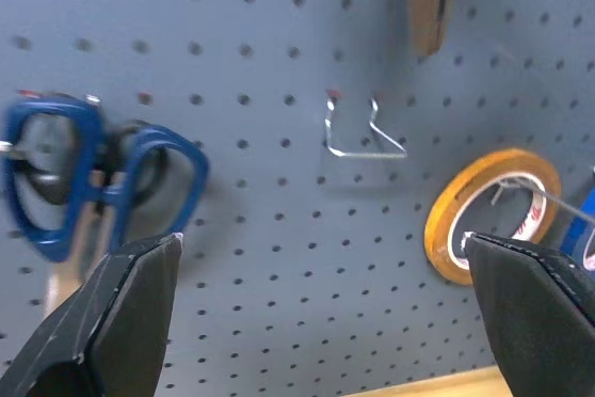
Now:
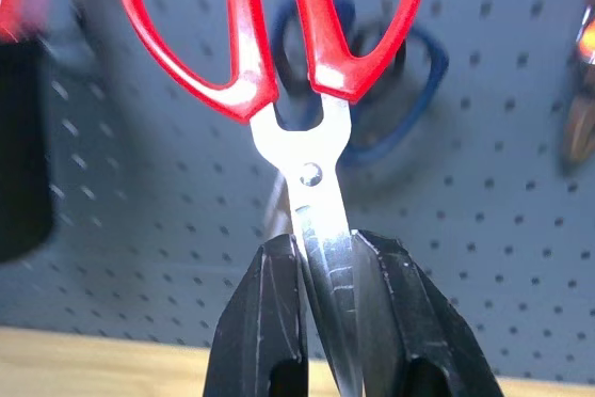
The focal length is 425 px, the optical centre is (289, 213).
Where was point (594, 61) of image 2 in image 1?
[336, 156]
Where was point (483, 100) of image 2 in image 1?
[257, 181]
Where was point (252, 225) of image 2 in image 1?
[40, 322]
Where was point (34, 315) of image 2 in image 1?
out of view
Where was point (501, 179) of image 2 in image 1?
[286, 244]
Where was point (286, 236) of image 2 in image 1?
on the gripper
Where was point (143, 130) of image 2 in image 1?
out of view
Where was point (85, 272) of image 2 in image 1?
out of view
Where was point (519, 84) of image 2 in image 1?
[286, 165]
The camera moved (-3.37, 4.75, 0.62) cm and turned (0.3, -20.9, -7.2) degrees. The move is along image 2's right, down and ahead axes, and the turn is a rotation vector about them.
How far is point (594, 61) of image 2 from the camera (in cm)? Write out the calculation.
Match in image 1: (336, 156)
Lens distortion: too large to triangulate
Depth by eye ≈ 18.3 cm
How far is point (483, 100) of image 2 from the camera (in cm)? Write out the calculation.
Match in image 1: (257, 181)
Lens distortion: small
Corrected for the turn = (257, 181) rotated by (-0.3, 20.9, 7.2) degrees = (420, 188)
Parallax in y = 188 - 100 = 88 px
Pixels from centre = 188 - 213 = -25 px
Depth = (focal length * move down - pixels from centre * move ahead) / parallax = (425 * 4.75 - (-25) * 0.62) / 88 = (2018.75 - (-15.5)) / 88 = 2034.25 / 88 = 23.1 cm
